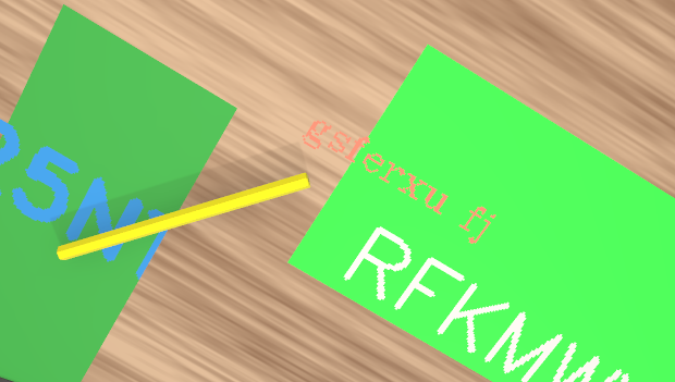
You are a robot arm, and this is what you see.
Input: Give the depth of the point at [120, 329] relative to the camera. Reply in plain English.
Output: Approximately 187 mm.
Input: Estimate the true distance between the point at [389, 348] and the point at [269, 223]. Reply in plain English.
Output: roughly 52 mm
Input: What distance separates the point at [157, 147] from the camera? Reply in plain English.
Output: 172 mm from the camera.
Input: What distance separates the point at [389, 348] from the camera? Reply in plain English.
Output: 188 mm, roughly.
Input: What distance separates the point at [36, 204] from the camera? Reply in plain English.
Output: Depth: 176 mm.
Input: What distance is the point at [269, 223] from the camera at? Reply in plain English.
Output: Roughly 177 mm.
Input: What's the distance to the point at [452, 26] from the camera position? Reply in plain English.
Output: I'd estimate 163 mm.
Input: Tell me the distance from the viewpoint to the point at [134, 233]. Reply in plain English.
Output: Depth: 174 mm.
